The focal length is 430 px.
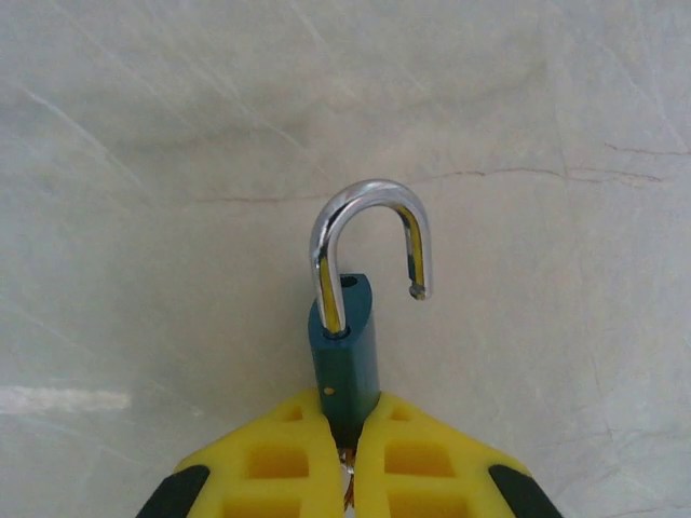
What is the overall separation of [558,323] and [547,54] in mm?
67

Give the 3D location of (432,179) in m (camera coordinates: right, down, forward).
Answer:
(0.020, -0.018, 0.093)

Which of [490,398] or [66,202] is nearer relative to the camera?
[66,202]

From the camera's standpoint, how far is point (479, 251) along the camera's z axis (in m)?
0.101

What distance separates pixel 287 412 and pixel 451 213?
5.6 cm

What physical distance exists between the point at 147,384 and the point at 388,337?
0.178ft

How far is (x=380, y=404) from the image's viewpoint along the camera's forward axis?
8.5 centimetres

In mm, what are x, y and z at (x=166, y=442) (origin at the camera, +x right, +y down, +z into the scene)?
(-39, 41, 95)

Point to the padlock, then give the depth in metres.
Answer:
(346, 357), 0.074 metres

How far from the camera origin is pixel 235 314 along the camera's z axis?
9.1 cm

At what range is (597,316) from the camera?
11.5cm

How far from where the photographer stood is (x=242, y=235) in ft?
0.284

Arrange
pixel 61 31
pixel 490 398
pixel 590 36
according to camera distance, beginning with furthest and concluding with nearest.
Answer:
pixel 490 398 → pixel 590 36 → pixel 61 31

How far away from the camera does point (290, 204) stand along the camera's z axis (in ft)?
0.286

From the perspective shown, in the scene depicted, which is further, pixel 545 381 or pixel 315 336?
pixel 545 381

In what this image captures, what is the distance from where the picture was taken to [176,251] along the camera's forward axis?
0.084 meters

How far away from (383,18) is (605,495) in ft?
0.512

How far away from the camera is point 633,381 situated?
126mm
